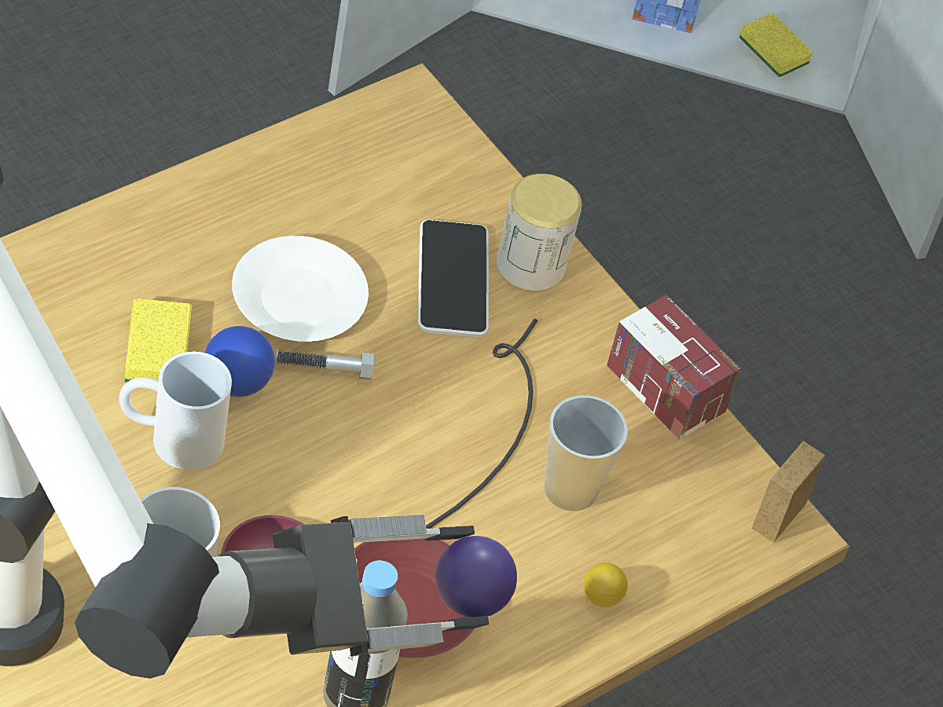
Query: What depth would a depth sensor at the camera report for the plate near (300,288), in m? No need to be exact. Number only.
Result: 2.9
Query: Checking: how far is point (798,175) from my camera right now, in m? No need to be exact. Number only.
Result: 4.2
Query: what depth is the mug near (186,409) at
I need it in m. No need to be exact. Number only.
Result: 2.7
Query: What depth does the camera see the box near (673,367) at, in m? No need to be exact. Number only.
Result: 2.8
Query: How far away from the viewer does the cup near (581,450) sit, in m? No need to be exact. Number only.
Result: 2.8
